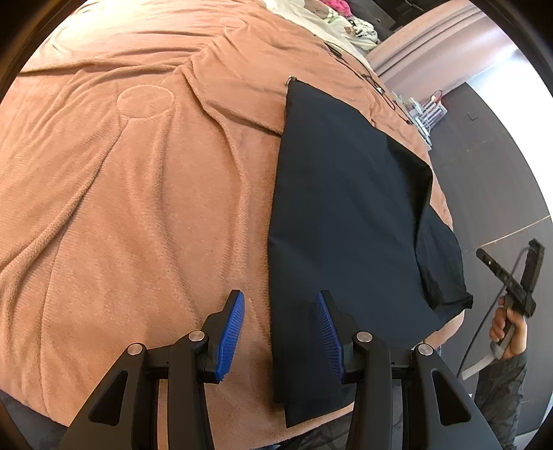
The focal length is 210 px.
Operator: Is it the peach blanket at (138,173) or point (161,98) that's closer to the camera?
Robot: The peach blanket at (138,173).
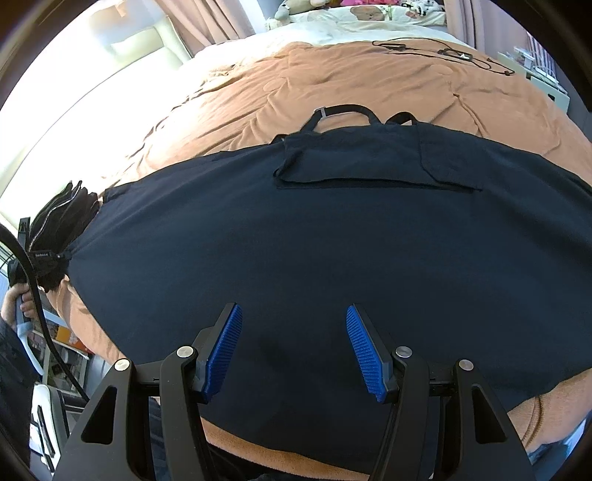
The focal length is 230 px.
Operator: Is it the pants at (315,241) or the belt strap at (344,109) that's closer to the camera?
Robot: The pants.
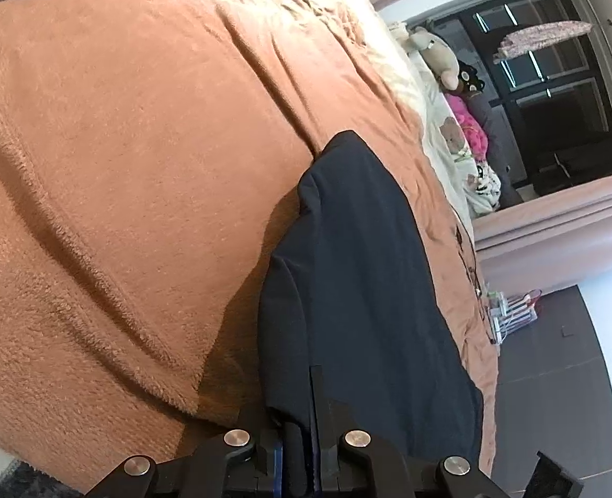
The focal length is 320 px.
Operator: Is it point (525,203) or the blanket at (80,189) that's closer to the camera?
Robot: The blanket at (80,189).
